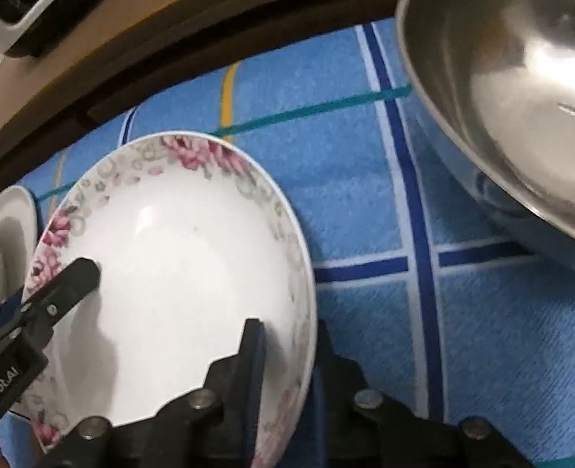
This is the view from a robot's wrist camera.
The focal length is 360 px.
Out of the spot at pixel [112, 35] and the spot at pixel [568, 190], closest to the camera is the spot at pixel [568, 190].
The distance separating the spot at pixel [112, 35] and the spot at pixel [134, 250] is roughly 15.0 centimetres.
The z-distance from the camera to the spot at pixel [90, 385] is 14.8 centimetres.
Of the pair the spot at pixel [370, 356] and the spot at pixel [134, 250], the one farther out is the spot at pixel [134, 250].
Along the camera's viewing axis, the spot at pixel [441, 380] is 10.2 centimetres out.
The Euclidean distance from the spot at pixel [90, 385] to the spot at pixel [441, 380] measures 16.1 centimetres.
